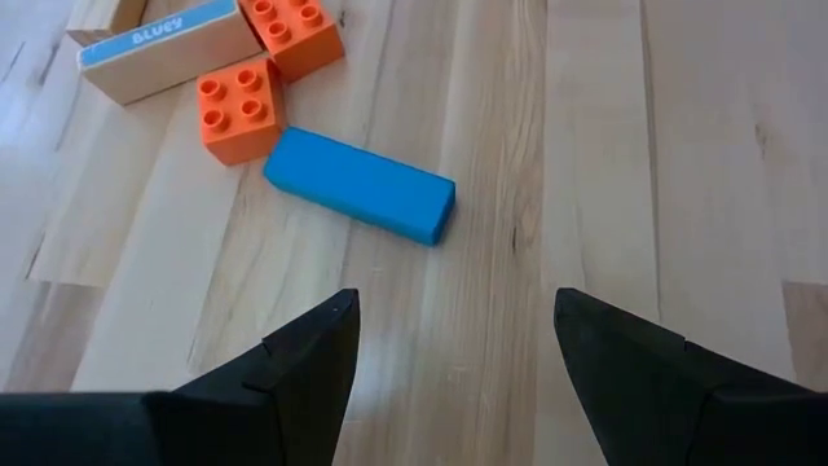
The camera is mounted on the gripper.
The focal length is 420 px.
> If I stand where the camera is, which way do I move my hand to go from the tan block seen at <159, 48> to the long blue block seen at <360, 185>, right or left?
Right
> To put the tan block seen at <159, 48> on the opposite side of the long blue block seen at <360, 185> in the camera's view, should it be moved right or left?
Right
